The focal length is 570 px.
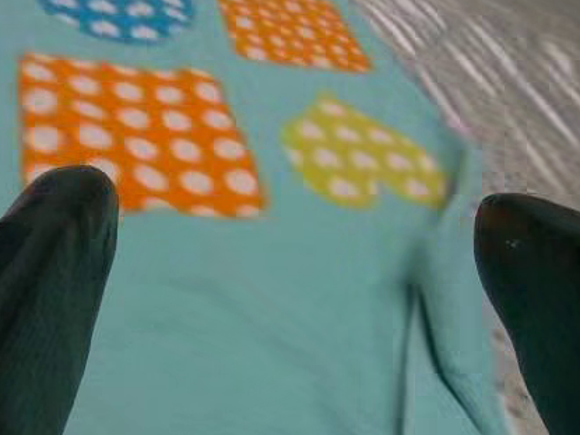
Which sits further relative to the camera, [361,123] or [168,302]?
[361,123]

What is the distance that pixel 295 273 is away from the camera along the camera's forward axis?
12.13 inches

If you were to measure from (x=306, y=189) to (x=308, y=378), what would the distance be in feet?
0.430

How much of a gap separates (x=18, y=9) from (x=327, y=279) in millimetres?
286

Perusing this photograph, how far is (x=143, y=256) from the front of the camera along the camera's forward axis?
0.280 meters

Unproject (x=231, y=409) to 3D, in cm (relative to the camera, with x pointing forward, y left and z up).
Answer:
(24.3, 2.5, -8.0)

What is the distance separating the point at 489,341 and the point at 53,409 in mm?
294

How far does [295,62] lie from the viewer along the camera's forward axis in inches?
18.59

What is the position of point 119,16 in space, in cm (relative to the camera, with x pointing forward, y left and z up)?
(42.2, 13.2, 15.5)

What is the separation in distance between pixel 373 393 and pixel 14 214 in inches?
8.79

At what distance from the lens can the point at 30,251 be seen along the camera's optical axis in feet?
0.226

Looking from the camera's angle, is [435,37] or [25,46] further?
[435,37]

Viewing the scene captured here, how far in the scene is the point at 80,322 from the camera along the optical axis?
0.084 meters

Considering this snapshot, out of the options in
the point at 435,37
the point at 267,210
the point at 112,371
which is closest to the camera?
the point at 112,371

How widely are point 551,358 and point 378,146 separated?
0.353 m

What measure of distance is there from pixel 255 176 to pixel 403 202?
105 millimetres

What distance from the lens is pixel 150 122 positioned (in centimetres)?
35.2

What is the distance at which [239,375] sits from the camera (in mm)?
255

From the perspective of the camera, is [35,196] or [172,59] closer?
[35,196]

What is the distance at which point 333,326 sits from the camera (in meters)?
0.292

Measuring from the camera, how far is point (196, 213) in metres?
0.312

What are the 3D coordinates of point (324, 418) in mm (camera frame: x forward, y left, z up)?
(256, -15, -87)

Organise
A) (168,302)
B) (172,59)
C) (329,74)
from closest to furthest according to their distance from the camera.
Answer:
(168,302), (172,59), (329,74)
